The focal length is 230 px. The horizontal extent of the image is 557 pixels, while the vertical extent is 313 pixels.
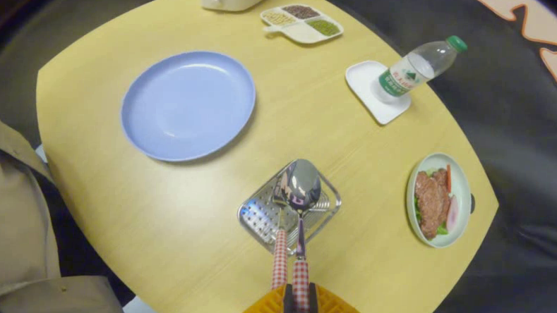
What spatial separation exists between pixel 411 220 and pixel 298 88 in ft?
1.062

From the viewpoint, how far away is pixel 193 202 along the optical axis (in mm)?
310

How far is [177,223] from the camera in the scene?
0.297 m

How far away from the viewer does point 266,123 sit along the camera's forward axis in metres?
0.361

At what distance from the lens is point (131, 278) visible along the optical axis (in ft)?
0.840

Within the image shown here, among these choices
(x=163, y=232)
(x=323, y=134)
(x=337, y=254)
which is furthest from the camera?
(x=323, y=134)

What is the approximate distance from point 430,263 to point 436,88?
0.515 metres

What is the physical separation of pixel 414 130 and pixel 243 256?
41.7cm

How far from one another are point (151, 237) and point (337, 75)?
449 mm

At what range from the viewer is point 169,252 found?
282 millimetres

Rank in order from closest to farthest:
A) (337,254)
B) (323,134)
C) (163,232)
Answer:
(163,232), (337,254), (323,134)

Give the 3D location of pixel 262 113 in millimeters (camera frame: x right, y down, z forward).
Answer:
(-27, -80, 365)

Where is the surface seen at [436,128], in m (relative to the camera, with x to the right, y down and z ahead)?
(0.346, -0.089, 0.429)

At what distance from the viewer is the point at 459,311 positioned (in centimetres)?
38.6

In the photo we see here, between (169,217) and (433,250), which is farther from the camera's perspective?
(433,250)

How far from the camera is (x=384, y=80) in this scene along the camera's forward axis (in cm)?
37.3

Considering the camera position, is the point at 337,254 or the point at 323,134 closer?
the point at 337,254

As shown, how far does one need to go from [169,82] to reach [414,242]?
0.539m

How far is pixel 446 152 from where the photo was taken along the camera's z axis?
0.418 meters

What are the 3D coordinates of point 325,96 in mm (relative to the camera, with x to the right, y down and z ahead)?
(80, -125, 394)

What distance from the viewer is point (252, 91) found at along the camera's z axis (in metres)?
0.331

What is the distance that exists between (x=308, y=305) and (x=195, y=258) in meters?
0.236
